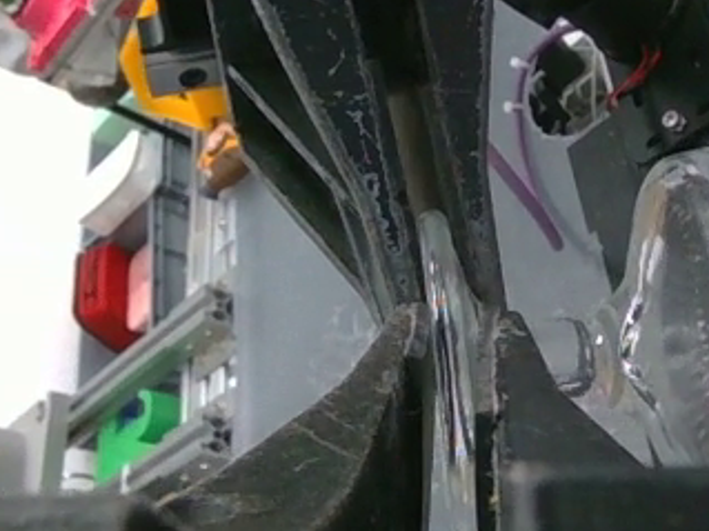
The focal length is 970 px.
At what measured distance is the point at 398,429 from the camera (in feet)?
0.307

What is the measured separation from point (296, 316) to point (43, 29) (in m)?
0.911

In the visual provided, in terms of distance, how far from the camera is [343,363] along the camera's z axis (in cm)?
70.6

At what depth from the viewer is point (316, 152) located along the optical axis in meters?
0.190

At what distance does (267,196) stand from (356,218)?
68.8cm

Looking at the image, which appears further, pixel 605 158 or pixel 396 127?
pixel 605 158

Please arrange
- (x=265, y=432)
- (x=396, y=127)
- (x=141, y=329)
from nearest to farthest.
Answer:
(x=396, y=127) < (x=265, y=432) < (x=141, y=329)

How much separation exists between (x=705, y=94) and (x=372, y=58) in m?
0.391

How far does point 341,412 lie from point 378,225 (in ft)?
0.240

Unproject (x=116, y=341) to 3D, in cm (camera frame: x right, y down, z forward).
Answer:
(-62.7, 19.8, 274.6)

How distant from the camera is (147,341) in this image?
925 millimetres

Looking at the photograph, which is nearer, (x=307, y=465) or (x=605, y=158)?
(x=307, y=465)

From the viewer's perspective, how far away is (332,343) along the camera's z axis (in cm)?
72.5

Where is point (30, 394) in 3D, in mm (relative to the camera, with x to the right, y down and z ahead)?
(-829, 329, 2688)

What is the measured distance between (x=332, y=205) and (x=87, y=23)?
1.366 m

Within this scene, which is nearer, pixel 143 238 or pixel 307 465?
pixel 307 465

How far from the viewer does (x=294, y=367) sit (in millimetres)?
756

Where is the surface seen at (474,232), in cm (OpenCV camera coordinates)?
(2.1, -0.6, 17.0)

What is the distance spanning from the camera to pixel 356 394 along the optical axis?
0.104 meters

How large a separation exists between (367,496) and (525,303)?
20.03 inches

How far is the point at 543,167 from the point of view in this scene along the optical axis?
0.594m

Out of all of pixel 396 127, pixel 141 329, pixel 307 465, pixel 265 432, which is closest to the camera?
pixel 307 465

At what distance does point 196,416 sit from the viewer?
32.49 inches
